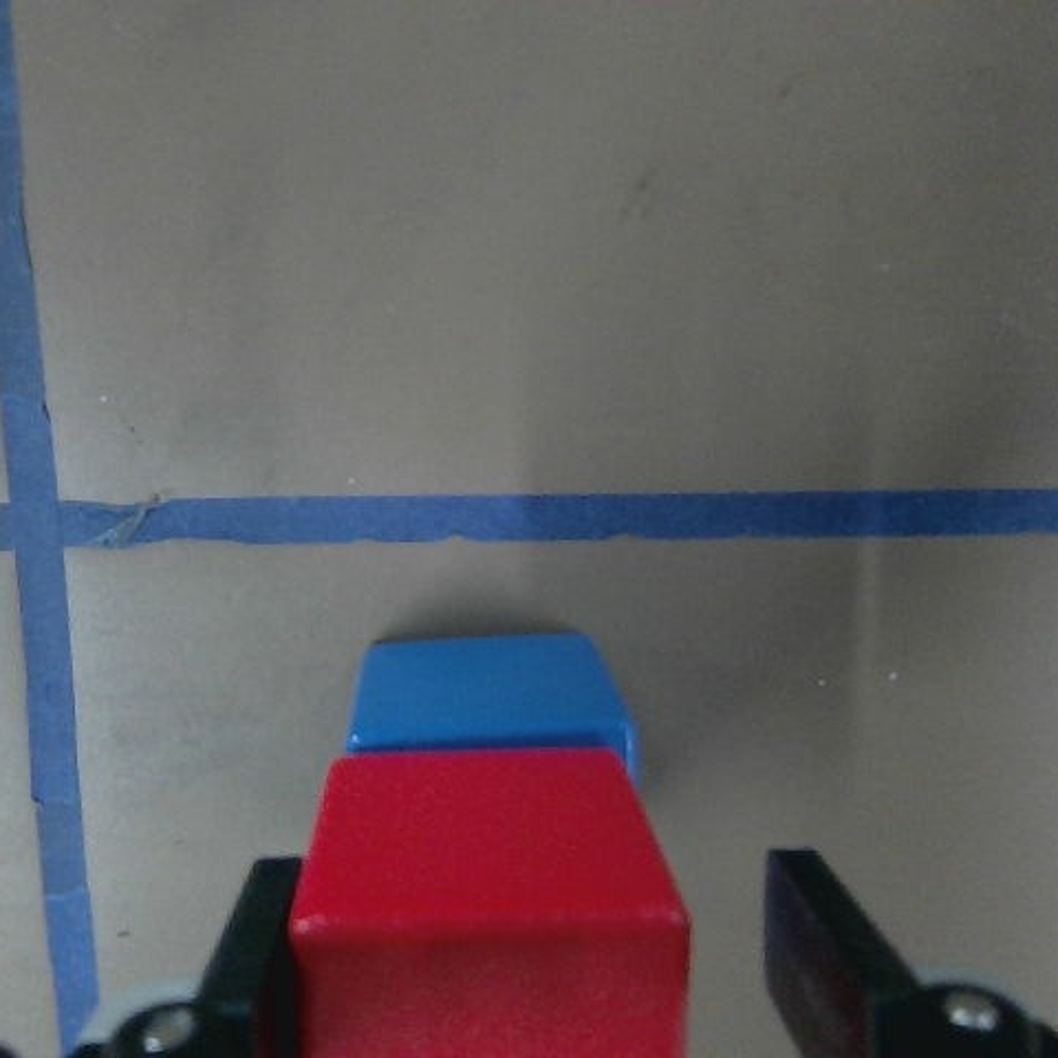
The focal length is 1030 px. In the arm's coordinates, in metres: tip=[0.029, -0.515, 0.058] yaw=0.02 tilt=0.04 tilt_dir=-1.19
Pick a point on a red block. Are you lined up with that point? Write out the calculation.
Red block: at (488, 913)
Spot straight below the gripper: (531, 898)
Error right in the image ≈ -0.008 m
Error up in the image ≈ 0.013 m
Image right, in the arm's axes = (cos(yaw), sin(yaw)) = (cos(0.02), sin(0.02)) = (1.000, 0.020)
Image up, in the arm's axes = (-sin(yaw), cos(yaw)) = (-0.020, 1.000)
Move = error right × image right + error up × image up = -0.008 × (1.000, 0.020) + 0.013 × (-0.020, 1.000) = (-0.008, 0.013) m
Target = tip + move = (0.029, -0.515) + (-0.008, 0.013) = (0.021, -0.502) m
Length of the move = √((-0.008)² + 0.013²) = 0.015 m
Lined up (within 0.02 m)? 0.015 < 0.02, so yes
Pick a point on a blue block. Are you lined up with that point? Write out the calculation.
Blue block: at (503, 693)
Spot straight below the gripper: (531, 898)
Error right in the image ≈ -0.003 m
Error up in the image ≈ 0.023 m
Image right, in the arm's axes = (cos(yaw), sin(yaw)) = (cos(0.02), sin(0.02)) = (1.000, 0.020)
Image up, in the arm's axes = (-sin(yaw), cos(yaw)) = (-0.020, 1.000)
Move = error right × image right + error up × image up = -0.003 × (1.000, 0.020) + 0.023 × (-0.020, 1.000) = (-0.003, 0.023) m
Target = tip + move = (0.029, -0.515) + (-0.003, 0.023) = (0.026, -0.492) m
Length of the move = √((-0.003)² + 0.023²) = 0.023 m
Lined up (within 0.02 m)? 0.023 ≥ 0.02, so no
